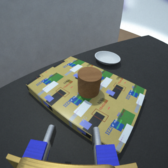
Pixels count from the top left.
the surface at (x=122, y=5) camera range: 83.1 cm
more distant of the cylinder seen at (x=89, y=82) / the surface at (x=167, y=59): The surface at (x=167, y=59)
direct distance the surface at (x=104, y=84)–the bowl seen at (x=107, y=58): 17.3 cm
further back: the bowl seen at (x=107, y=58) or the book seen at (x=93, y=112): The bowl
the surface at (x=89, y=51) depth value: 41.8 cm
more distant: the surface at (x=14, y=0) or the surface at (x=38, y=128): The surface at (x=14, y=0)
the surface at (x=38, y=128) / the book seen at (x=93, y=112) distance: 10.8 cm
